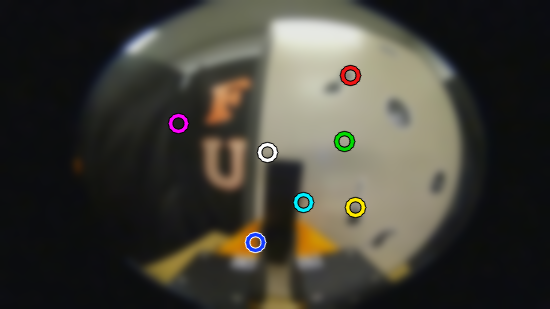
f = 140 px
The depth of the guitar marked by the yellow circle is 0.132 m.
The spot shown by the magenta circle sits 0.775 m from the camera.
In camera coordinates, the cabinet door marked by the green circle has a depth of 0.138 m.
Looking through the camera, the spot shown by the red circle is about 0.132 m away.
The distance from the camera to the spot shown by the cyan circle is 0.148 m.
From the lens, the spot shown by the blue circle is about 0.091 m away.
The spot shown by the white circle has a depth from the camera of 0.161 m.
